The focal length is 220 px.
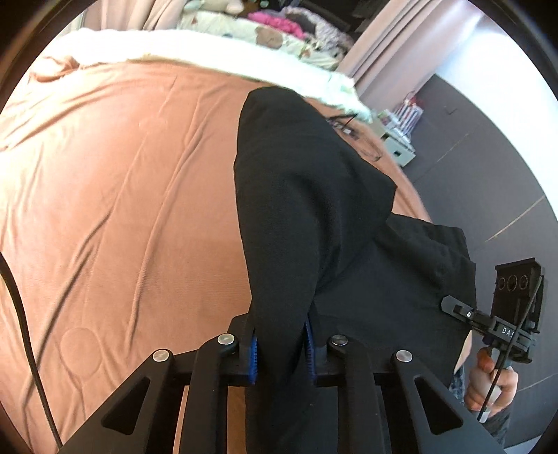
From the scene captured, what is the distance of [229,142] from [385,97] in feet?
5.06

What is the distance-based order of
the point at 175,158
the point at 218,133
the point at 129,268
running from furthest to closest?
the point at 218,133, the point at 175,158, the point at 129,268

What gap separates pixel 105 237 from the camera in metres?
0.18

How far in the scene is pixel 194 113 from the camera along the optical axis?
35.6 centimetres

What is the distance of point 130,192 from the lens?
220mm

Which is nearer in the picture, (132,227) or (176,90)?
(132,227)

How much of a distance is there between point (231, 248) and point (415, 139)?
5.874 ft

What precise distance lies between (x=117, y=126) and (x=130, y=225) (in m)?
0.23

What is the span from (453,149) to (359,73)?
0.87 meters

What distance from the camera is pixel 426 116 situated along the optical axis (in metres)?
1.22

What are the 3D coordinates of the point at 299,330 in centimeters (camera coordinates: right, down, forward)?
(0.8, 3.9, 8.7)

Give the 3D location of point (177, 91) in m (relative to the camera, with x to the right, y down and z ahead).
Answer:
(-0.250, -0.359, 0.378)

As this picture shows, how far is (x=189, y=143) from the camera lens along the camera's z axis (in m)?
0.31

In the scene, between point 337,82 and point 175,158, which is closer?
point 175,158

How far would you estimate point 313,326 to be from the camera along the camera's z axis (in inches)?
3.42

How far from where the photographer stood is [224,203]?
0.28 meters

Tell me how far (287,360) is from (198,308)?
143 millimetres

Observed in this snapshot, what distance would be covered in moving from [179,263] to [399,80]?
179.1 cm

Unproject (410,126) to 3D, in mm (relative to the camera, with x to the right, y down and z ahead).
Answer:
(1041, -911, 1307)

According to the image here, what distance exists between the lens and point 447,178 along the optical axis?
3.782 ft

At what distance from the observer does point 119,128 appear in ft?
0.84

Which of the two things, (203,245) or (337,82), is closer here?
(203,245)

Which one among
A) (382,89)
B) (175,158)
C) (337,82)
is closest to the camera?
(175,158)
